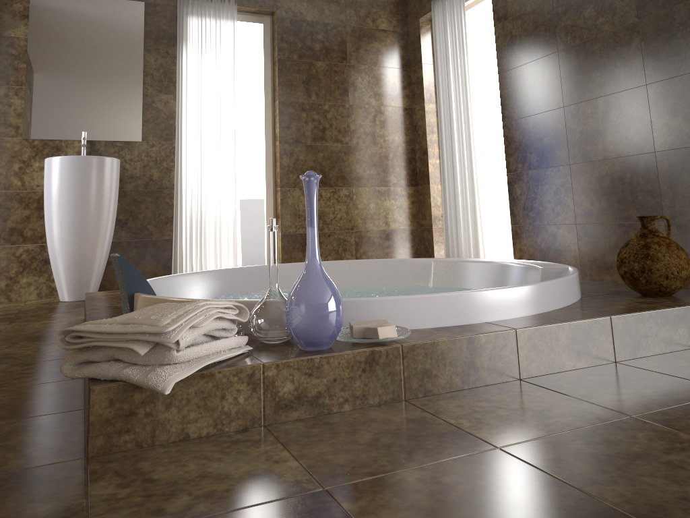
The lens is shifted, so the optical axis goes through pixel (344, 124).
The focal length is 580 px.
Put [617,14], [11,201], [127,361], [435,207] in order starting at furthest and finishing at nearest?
[435,207], [11,201], [617,14], [127,361]

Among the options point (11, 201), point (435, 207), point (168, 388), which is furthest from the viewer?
point (435, 207)

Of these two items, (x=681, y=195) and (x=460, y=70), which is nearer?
(x=681, y=195)

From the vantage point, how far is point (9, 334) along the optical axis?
249cm

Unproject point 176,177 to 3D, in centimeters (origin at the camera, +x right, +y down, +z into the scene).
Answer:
(-124, 38, 428)

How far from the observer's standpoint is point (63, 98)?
410 centimetres

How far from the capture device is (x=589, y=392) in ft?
4.41

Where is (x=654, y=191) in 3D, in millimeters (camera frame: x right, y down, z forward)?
(1599, 346, 3008)

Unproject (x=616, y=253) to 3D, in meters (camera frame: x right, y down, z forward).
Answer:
(1.50, 0.71, 3.21)

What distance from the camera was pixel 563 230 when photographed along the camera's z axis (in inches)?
140

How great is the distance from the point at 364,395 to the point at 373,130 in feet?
12.5

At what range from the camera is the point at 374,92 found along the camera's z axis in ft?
16.9

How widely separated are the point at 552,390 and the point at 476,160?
303 centimetres

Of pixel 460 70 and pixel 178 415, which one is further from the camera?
pixel 460 70

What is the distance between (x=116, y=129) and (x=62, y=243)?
924 millimetres

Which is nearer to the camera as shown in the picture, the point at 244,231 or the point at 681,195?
the point at 681,195

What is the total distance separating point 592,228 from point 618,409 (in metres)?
2.31

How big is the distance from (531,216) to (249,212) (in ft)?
13.4

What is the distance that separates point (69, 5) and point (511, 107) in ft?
10.6

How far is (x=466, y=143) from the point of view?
443cm

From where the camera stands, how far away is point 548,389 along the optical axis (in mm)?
1383

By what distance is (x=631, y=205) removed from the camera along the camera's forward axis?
3131 millimetres

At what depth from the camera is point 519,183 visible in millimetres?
3949
